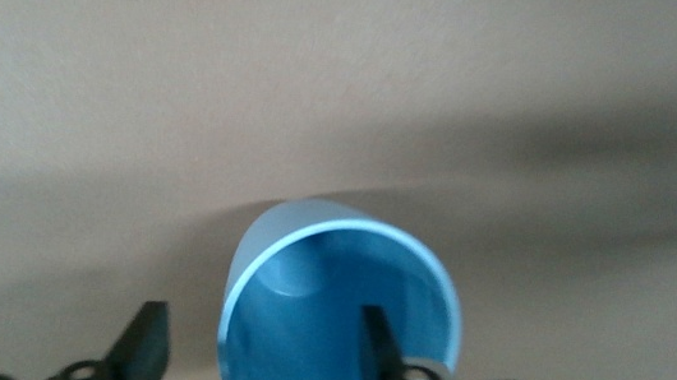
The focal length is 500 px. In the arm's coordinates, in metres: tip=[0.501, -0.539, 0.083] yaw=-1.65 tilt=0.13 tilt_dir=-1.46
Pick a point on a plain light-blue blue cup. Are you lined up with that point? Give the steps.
Plain light-blue blue cup: pixel (340, 338)
Spot straight below the gripper: (254, 288)
Gap right in the picture ≈ 0.034 m
Gap up in the picture ≈ -0.017 m
Picture right, in the arm's axes = (cos(yaw), sin(yaw)) = (cos(-1.65), sin(-1.65)) = (-0.079, -0.997)
Picture up, in the arm's axes = (-sin(yaw), cos(yaw)) = (0.997, -0.079)
Move = gap right * picture right + gap up * picture up = 0.034 * (-0.079, -0.997) + (-0.017) * (0.997, -0.079) = (-0.020, -0.033) m
Goal = tip + move = (0.501, -0.539) + (-0.020, -0.033) = (0.481, -0.572) m
Length of the move = sqrt((-0.020)^2 + (-0.033)^2) = 0.039 m
Lined up (within 0.02 m)? 0.039 >= 0.02, so no
